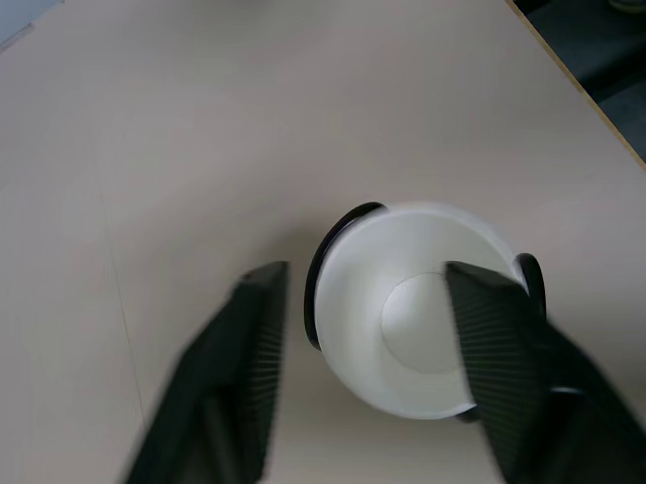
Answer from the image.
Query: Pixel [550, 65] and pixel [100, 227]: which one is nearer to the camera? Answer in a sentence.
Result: Of pixel [550, 65] and pixel [100, 227], nearest the camera position is pixel [550, 65].
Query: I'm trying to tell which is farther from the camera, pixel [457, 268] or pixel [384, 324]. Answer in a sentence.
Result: Of pixel [457, 268] and pixel [384, 324], the more distant from the viewpoint is pixel [384, 324].
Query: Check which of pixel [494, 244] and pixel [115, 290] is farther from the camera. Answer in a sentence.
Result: Seen from the camera, of pixel [494, 244] and pixel [115, 290] the further one is pixel [115, 290].
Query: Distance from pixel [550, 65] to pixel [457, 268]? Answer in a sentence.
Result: The actual distance between pixel [457, 268] and pixel [550, 65] is close to 26.2 cm.
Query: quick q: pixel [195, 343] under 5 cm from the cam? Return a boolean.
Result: False
